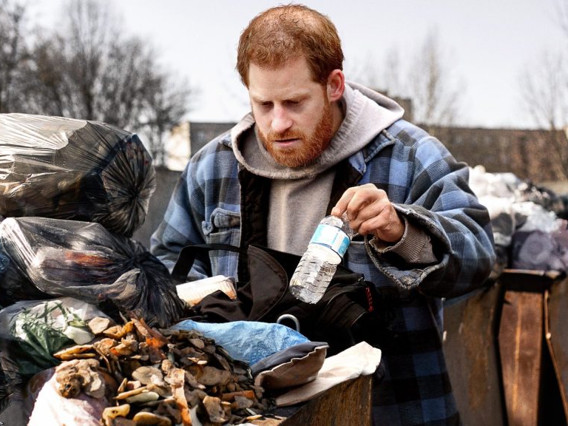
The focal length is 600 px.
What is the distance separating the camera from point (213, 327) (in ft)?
5.15

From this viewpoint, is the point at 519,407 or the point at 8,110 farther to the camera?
the point at 8,110

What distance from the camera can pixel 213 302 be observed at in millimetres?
1867

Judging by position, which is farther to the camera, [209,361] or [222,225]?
[222,225]

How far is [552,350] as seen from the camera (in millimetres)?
4270

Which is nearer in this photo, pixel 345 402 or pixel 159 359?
pixel 159 359

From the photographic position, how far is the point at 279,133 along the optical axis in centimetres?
213

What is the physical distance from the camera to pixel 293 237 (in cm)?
230

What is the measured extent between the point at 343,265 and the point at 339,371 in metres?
0.75

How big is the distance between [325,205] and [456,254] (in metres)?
0.52

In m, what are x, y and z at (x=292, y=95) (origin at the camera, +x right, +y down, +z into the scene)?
(0.03, -0.40, 2.04)

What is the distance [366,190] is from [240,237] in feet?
2.58

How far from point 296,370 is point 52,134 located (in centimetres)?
88

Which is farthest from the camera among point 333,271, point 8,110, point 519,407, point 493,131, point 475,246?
point 493,131

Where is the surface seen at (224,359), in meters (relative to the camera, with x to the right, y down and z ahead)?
(-0.14, 0.34, 1.41)

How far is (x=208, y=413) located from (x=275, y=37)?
1.30m

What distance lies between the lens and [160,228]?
2.69 meters

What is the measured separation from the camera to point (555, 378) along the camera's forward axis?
4.26 meters

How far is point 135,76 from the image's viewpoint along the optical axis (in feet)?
54.6

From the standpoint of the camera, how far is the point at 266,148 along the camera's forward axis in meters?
2.34

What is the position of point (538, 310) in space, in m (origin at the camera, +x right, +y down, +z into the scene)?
(1.77, 0.68, 4.32)

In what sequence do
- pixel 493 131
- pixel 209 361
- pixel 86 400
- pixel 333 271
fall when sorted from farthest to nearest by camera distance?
pixel 493 131 → pixel 333 271 → pixel 209 361 → pixel 86 400

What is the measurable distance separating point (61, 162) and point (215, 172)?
3.47 feet
